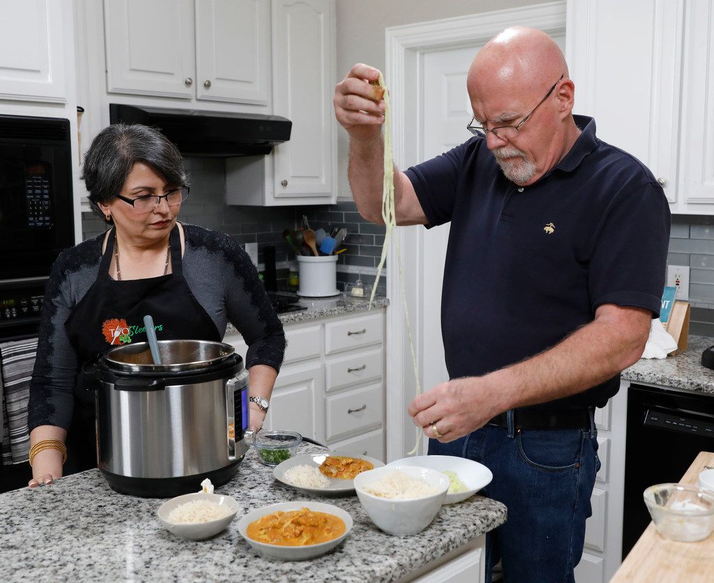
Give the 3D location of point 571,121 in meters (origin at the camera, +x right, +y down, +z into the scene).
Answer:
(0.49, -0.39, 1.76)

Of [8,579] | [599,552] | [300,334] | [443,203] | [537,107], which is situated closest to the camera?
[8,579]

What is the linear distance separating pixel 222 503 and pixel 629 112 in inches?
86.2

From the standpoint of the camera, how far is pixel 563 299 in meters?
1.68

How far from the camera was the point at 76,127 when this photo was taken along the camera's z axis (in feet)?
8.54

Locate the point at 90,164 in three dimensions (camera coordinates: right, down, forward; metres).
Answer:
(-0.62, -0.29, 1.77)

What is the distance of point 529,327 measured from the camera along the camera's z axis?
1702mm

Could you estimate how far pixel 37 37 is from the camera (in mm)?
2453

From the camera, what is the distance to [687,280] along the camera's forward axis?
313cm

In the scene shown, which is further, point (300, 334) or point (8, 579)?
point (300, 334)

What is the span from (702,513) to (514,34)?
1.03m

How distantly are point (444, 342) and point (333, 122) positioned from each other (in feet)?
7.88

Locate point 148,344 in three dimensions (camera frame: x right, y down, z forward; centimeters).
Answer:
(-42, 11, 156)

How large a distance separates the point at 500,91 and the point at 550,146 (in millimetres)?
174

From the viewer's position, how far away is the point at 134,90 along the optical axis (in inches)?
125

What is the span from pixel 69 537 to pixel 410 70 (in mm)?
3078

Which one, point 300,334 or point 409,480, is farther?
point 300,334

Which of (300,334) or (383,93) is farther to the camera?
(300,334)

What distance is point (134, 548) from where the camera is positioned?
1244 millimetres

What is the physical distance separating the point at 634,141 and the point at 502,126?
1.38m

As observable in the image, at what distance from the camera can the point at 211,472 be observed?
4.69ft

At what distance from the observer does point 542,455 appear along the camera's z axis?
67.8 inches

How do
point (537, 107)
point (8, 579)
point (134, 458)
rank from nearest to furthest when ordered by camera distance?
point (8, 579) → point (134, 458) → point (537, 107)
